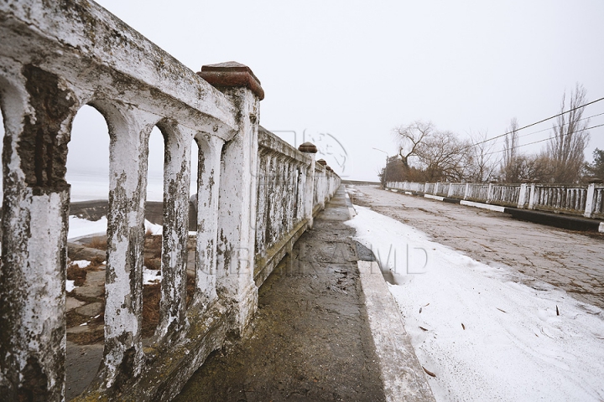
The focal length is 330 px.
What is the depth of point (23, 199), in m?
0.78
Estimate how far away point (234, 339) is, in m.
1.35
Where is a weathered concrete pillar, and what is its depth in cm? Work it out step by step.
Position in the image: (126, 246)
Edges: (118, 387), (131, 108)
Size in pixels = sqrt((131 - 118)**2 + (387 - 108)**2) = 279 px
Real size ~ 82.0 cm
Distance from the camera = focal length * real size / size in pixels = 330 * 82.0 / 279 = 97.0 cm
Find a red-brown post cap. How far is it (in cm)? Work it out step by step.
Position in the image: (231, 77)
Edges: (201, 69), (263, 90)
Size in pixels = sqrt((263 - 201)**2 + (90 - 69)**2) = 65 px
Real size ~ 26.3 cm
Distance from the camera = focal length * real size / size in pixels = 330 * 26.3 / 65 = 133.5 cm
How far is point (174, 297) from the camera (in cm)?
111.4
